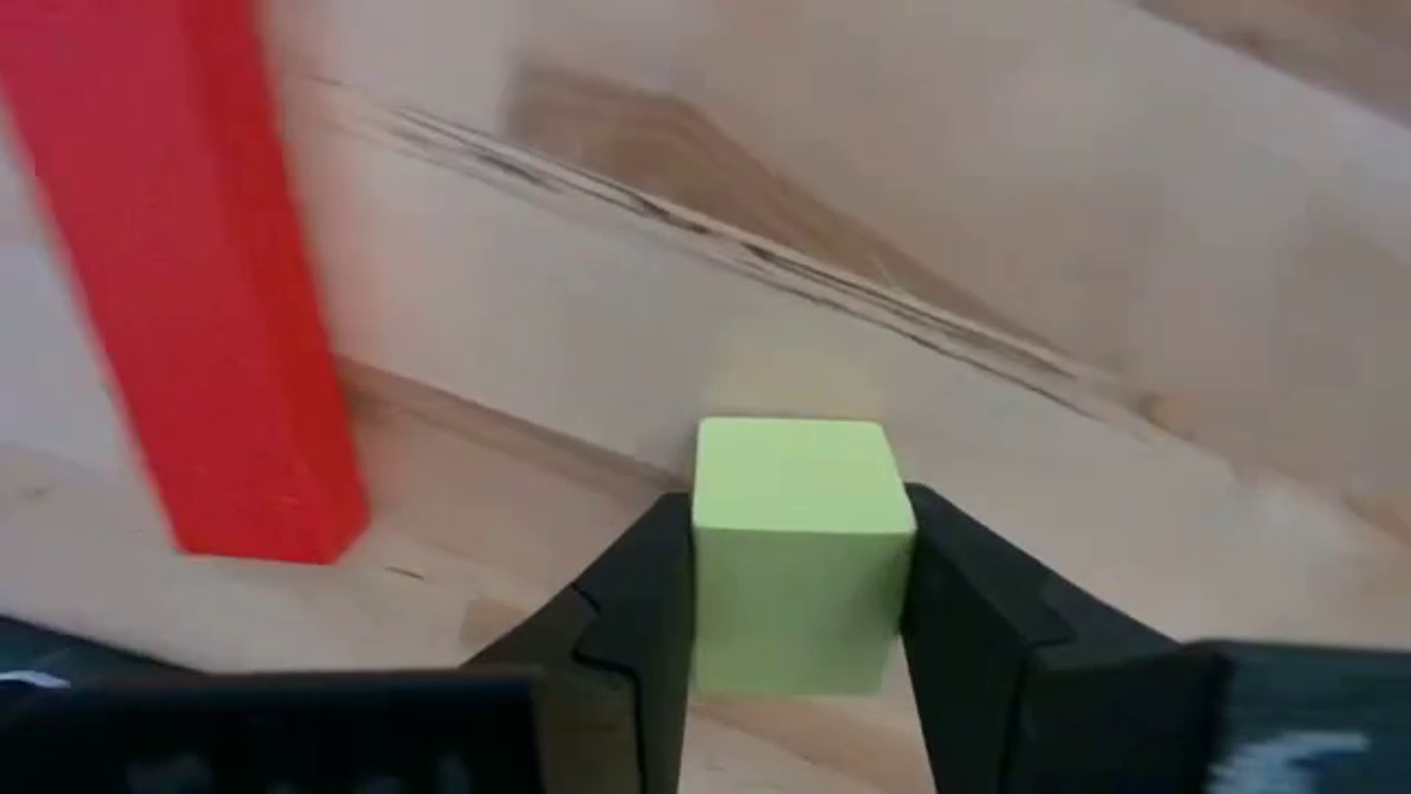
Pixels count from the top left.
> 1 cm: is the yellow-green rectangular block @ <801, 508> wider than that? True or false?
True.
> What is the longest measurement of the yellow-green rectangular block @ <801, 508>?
4.1 cm.
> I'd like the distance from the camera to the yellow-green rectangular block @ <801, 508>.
9.5 cm.
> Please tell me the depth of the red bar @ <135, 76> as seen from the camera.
8.9 cm.
